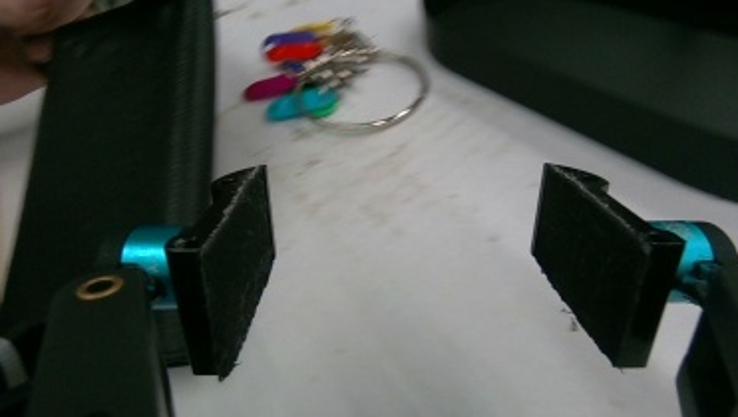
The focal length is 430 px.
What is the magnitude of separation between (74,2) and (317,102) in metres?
0.134

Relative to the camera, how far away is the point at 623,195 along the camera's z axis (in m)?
0.193

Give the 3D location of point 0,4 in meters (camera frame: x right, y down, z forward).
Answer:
(-0.175, -0.097, 0.207)

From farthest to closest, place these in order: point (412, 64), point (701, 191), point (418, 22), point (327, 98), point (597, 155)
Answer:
1. point (418, 22)
2. point (412, 64)
3. point (327, 98)
4. point (597, 155)
5. point (701, 191)

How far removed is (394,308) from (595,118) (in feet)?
0.444

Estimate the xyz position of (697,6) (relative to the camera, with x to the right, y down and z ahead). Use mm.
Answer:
(208, -128, 275)

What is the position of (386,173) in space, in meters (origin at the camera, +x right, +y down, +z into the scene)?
(0.009, -0.018, 0.229)

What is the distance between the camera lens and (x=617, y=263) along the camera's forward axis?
0.078 metres

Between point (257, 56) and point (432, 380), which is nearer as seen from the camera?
point (432, 380)

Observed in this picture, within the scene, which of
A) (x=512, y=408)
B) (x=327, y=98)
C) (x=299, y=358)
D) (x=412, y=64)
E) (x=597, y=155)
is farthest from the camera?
(x=412, y=64)

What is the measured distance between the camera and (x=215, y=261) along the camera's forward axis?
79 mm

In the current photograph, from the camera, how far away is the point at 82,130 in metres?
0.202

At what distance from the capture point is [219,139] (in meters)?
0.279

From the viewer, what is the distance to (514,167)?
217 mm

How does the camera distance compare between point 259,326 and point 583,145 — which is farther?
point 583,145

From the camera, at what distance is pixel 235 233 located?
0.089 metres

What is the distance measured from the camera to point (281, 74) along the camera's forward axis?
0.326m

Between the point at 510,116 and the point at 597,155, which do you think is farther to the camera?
the point at 510,116

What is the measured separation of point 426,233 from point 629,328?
12.3 centimetres

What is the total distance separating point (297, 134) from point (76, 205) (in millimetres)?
125

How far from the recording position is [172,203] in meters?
0.174

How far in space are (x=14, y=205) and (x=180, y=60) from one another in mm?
162

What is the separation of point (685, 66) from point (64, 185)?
1.097 feet
